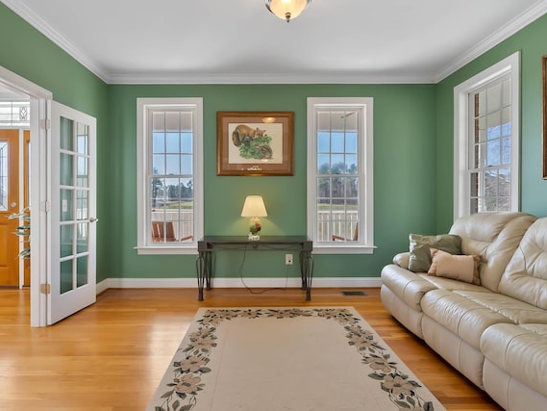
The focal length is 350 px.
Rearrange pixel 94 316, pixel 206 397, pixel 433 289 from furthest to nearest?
pixel 94 316 → pixel 433 289 → pixel 206 397

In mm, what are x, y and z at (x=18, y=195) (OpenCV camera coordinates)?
(-3509, -132, 4646)

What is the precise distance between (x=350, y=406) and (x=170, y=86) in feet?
13.4

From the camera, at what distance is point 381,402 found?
2000 mm

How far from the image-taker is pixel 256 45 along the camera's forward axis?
12.0 ft

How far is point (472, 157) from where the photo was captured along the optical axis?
412 centimetres

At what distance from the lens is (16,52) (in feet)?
9.19

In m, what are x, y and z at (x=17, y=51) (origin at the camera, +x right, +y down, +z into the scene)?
(-2.13, -1.28, 2.81)

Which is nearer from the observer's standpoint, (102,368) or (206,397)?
(206,397)

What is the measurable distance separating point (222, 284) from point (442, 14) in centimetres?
374

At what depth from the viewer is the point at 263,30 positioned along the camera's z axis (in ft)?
10.9

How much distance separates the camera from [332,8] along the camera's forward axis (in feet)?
9.64

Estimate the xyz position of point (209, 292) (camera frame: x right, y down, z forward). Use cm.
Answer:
(-81, 109, 434)

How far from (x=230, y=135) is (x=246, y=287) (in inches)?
78.7

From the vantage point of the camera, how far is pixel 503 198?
3647 mm

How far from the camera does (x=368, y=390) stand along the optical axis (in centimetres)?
213

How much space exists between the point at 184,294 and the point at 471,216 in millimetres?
3308

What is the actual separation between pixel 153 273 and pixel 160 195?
104cm

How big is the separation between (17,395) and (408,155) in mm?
4598

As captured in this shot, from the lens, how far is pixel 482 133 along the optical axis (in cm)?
400

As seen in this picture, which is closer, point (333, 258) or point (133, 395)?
point (133, 395)

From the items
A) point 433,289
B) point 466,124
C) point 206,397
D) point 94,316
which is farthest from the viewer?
point 466,124

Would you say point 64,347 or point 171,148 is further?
point 171,148
